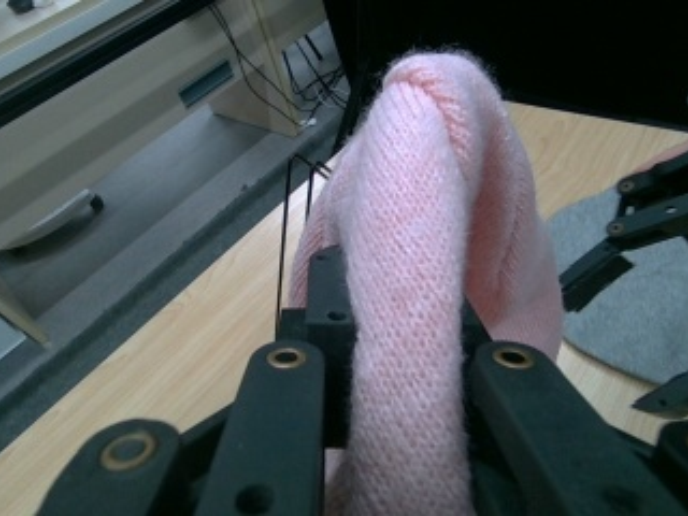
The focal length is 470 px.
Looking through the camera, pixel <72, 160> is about 127.1cm away.
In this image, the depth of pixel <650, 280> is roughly 42.4cm.
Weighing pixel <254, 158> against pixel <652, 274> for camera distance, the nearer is pixel <652, 274>.
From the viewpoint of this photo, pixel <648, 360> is 37.6cm away.
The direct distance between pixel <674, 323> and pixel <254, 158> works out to 160.6cm.
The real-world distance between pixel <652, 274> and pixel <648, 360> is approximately 9.2cm.
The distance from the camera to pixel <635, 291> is 42.0cm.
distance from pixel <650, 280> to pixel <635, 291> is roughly 1.9cm
